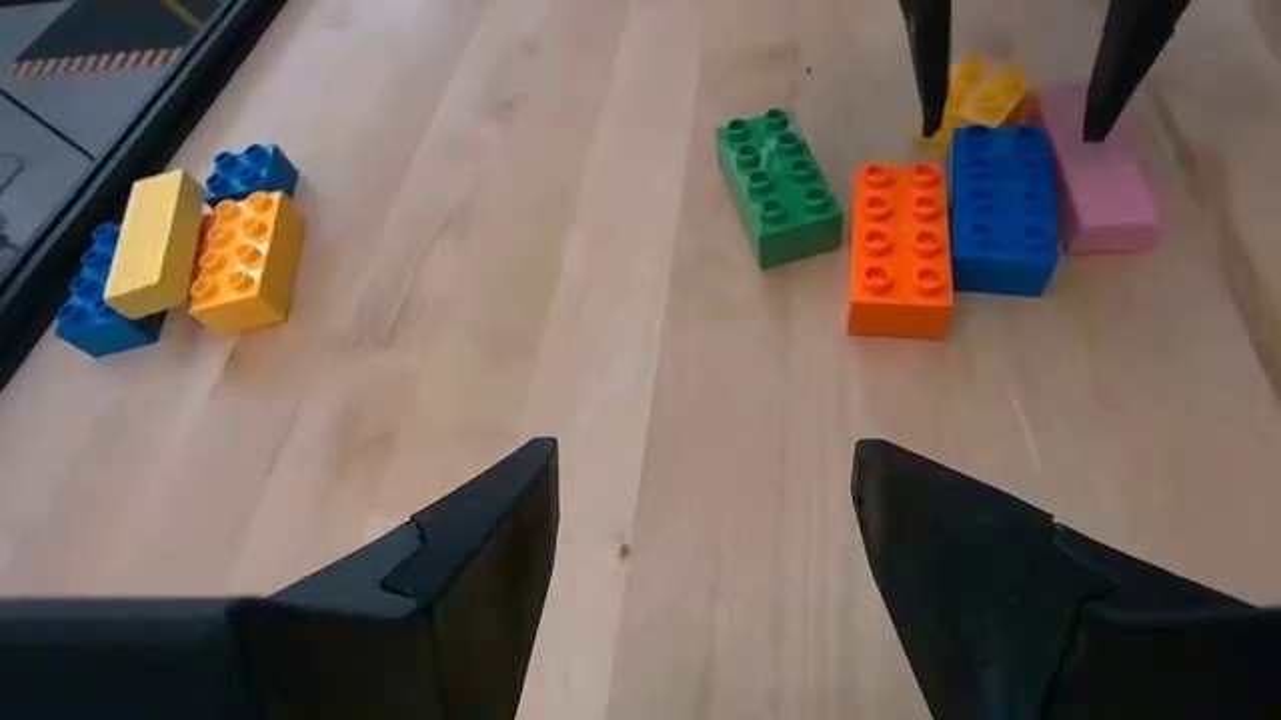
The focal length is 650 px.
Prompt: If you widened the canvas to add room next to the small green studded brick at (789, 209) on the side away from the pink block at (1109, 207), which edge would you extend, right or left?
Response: left

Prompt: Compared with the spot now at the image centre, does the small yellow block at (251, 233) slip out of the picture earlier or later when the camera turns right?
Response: earlier

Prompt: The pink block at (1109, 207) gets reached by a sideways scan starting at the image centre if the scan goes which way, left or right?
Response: right

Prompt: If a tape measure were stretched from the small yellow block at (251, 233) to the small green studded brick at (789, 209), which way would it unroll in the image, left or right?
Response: right

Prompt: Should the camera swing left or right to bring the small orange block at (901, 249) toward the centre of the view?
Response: right

